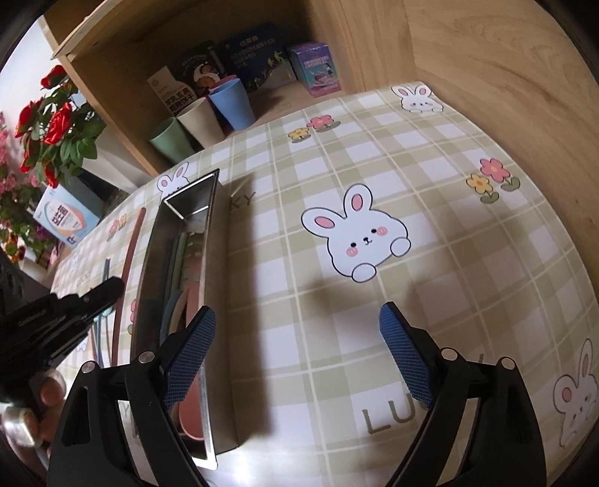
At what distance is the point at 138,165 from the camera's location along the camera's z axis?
39.2 cm

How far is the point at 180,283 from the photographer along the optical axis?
9.08 inches

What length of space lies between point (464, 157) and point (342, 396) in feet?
0.863

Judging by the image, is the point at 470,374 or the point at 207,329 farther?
the point at 207,329

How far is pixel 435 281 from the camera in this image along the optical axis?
148mm

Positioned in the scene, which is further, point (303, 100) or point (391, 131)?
point (303, 100)

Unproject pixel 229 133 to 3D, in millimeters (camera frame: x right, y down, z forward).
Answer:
(-142, -248, 443)

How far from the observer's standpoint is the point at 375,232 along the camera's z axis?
0.187 metres

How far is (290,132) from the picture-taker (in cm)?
31.9

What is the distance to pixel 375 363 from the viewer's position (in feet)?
0.442

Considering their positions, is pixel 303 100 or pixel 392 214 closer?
pixel 392 214

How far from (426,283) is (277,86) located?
2.047ft

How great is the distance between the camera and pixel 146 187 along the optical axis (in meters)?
0.380

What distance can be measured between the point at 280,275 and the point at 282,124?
269mm

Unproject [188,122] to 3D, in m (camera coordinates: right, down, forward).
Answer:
(-0.209, -0.247, 0.371)

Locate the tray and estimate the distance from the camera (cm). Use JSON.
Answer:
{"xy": [210, 262], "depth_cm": 18.3}

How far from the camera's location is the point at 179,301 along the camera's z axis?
19.7cm

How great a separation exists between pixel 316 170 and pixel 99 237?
526mm
